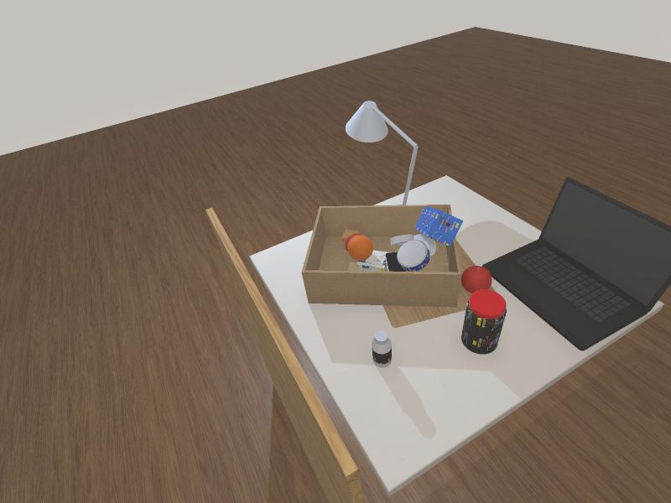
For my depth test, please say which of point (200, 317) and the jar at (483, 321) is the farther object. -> point (200, 317)
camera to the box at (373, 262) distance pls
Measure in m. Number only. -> 1.139
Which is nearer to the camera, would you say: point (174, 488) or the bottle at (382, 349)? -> bottle at (382, 349)
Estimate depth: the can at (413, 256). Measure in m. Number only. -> 1.027
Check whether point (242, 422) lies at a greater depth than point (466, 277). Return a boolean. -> True
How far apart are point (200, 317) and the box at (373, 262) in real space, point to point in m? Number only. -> 1.292
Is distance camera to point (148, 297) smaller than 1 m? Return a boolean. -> False
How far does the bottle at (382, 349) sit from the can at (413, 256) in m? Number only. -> 0.278
